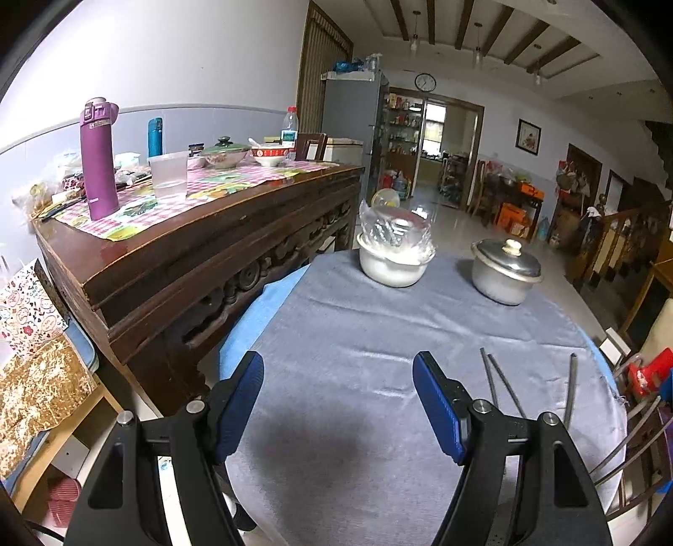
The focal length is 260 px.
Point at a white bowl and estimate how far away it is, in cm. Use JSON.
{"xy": [398, 275], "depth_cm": 54.0}
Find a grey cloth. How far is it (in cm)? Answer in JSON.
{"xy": [340, 458], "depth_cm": 25.1}
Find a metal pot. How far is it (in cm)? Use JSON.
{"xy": [503, 271], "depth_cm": 50.1}
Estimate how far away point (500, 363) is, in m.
0.387
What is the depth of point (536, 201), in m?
2.975
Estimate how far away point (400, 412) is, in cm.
31.0
